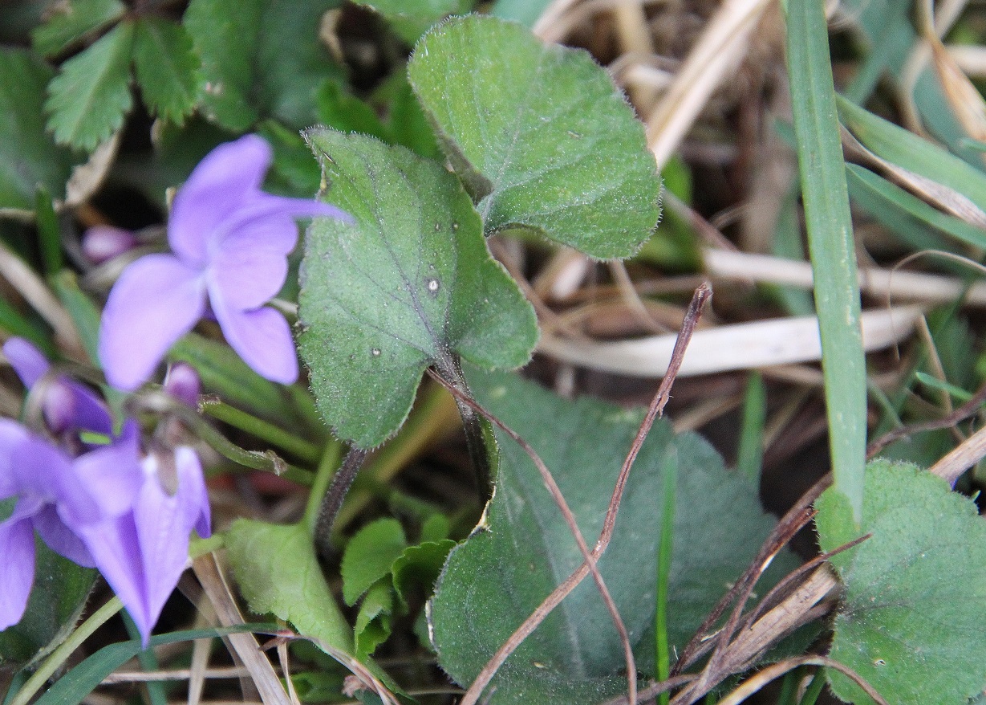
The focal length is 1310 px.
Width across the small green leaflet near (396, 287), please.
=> roughly 0.8in
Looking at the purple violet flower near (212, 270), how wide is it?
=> About 0.5in across.
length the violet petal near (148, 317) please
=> About 0.4in, I think.
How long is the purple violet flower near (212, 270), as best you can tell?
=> That's around 0.9in.
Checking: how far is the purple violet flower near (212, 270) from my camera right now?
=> It's 4.2in away.
